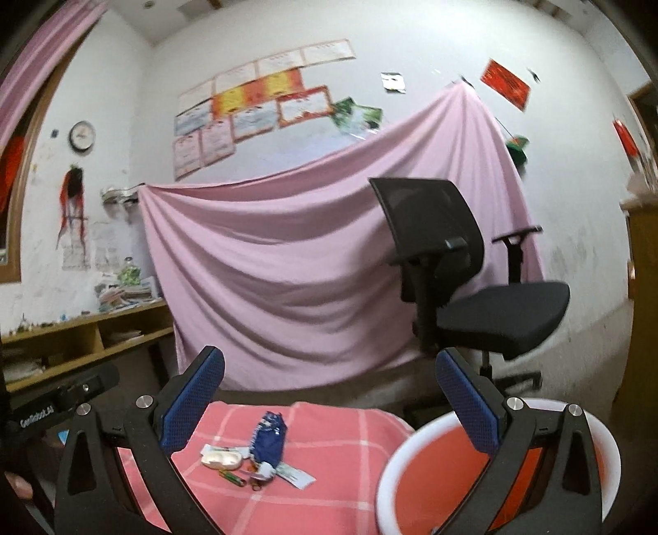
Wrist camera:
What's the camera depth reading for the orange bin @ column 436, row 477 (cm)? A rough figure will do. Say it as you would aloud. Twenty-two centimetres
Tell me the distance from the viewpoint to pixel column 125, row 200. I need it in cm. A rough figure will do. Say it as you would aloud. One hundred twelve centimetres
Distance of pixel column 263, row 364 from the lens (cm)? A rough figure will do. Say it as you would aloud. One hundred three centimetres
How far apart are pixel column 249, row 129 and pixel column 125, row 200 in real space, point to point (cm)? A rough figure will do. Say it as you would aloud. Eighty-seven centimetres
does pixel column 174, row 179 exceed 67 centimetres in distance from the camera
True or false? True
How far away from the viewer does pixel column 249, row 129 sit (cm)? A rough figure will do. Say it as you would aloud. One hundred ten centimetres
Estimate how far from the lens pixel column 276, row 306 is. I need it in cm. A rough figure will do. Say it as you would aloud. One hundred three centimetres
